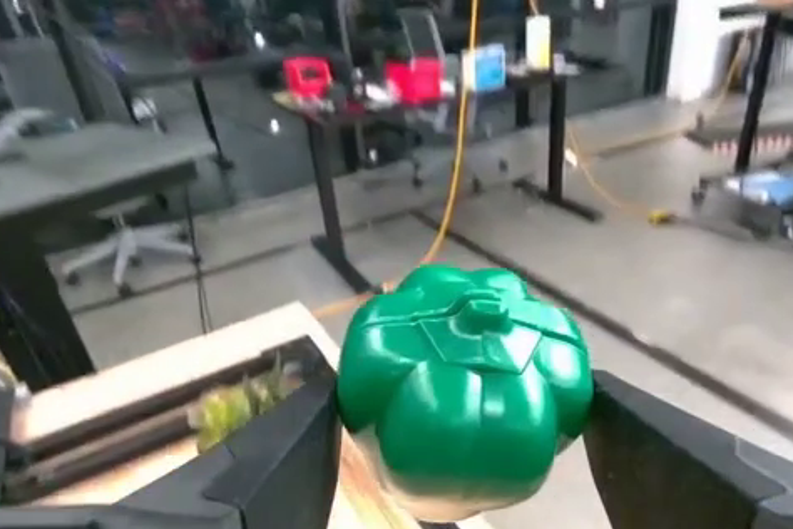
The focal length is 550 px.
<question>What distance separates the green plastic toy pepper from the camera in m?</question>
<answer>Around 0.088 m.</answer>
<question>is the green plastic toy pepper over 0.021 m wide</question>
<answer>Yes</answer>
